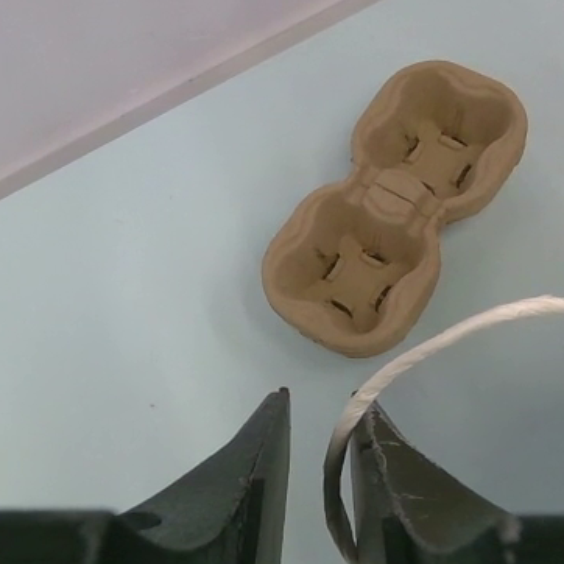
**Estimate the distance from the fingertips to the tan pulp cup carrier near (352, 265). Use a full sentence.**
The tan pulp cup carrier sits 291 millimeters from the gripper's fingertips.

